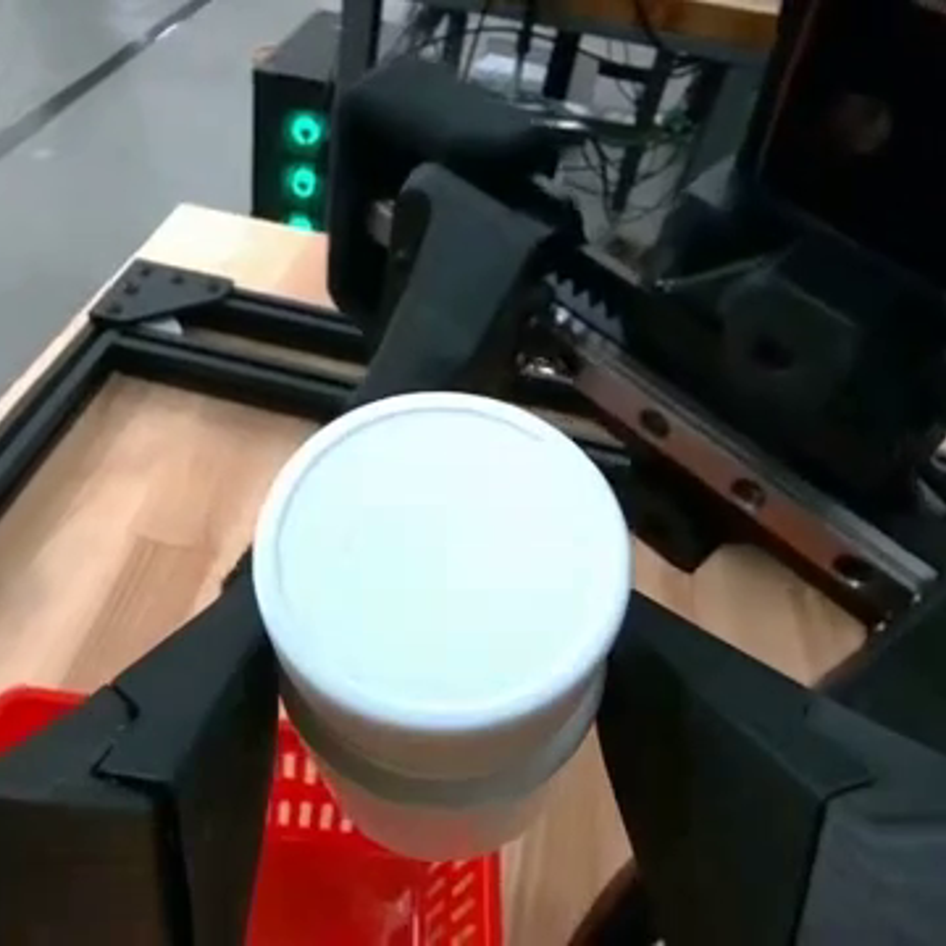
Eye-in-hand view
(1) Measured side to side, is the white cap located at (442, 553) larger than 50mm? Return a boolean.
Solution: False
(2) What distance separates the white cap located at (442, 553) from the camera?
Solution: Depth: 78mm.
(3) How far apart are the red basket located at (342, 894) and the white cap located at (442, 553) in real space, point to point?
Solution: 235mm
